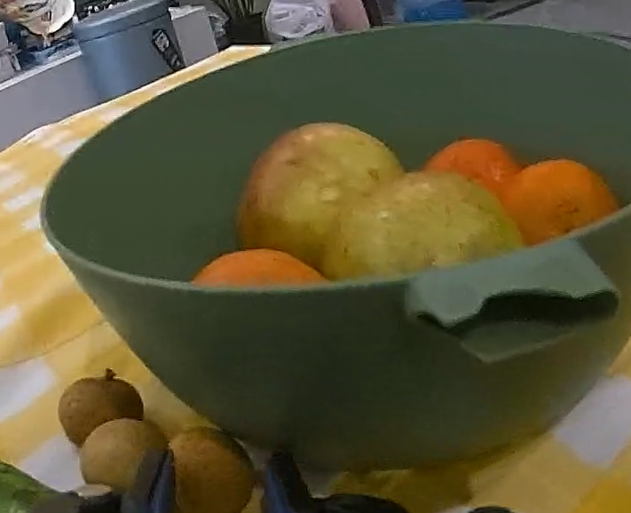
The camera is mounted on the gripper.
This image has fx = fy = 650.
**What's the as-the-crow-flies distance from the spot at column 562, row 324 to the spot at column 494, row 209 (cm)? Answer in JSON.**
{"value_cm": 7.4}

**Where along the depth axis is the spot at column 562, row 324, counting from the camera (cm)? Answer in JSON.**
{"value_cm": 10.2}

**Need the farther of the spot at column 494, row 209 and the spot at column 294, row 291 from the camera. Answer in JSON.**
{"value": "spot at column 494, row 209"}

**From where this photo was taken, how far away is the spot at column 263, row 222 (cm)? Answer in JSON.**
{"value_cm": 22.8}

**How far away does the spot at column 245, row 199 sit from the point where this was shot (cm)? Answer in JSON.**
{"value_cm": 23.9}

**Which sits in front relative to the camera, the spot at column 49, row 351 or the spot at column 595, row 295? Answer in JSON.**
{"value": "spot at column 595, row 295"}

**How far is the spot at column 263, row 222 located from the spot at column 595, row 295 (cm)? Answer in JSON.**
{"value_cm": 14.6}

